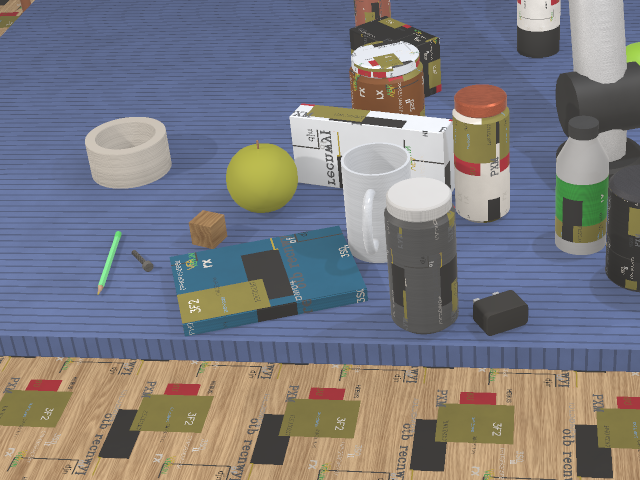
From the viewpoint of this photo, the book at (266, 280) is 1.26 meters away.
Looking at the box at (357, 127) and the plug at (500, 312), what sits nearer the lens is the plug.
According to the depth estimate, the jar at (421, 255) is 1.12 meters from the camera.
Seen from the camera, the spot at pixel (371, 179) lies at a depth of 1.24 meters.
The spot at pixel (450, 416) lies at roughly 2.45 meters from the camera.
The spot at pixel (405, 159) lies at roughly 1.28 meters from the camera.
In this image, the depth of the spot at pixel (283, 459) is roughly 2.39 meters.
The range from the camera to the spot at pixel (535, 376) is 2.54 meters.
